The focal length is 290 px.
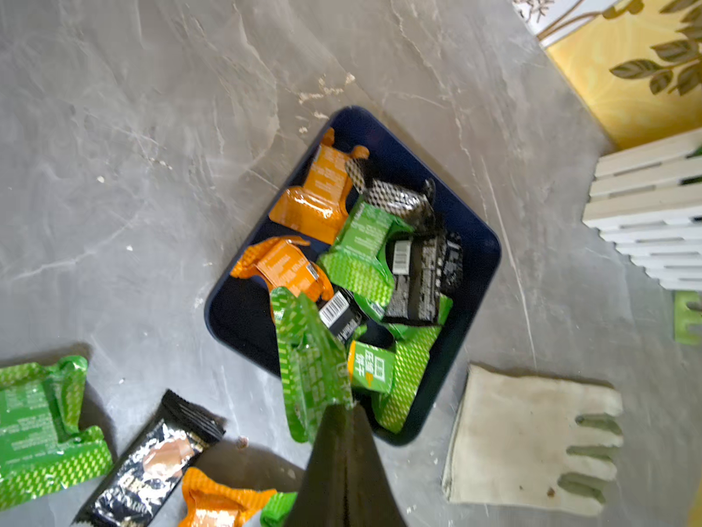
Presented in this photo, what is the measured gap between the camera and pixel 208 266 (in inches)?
9.07

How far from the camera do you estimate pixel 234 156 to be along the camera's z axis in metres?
0.237

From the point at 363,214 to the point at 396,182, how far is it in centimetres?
5.0

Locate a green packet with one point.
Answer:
(310, 369)

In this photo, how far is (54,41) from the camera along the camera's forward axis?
0.636 feet

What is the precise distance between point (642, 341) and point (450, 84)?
43.0 centimetres

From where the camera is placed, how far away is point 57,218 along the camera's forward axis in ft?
0.641

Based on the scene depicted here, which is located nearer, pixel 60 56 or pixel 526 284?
pixel 60 56

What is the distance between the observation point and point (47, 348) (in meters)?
0.194

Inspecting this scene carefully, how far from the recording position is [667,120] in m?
0.390

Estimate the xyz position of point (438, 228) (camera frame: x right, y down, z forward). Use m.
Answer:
(0.070, -0.027, 0.242)

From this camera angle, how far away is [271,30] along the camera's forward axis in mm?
248

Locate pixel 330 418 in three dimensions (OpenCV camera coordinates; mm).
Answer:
(-6, 43, 89)

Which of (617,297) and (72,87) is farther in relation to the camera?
(617,297)

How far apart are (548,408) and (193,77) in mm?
477

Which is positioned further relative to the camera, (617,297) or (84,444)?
(617,297)

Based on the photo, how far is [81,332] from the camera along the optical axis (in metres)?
0.201

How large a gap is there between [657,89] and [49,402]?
66.3 cm
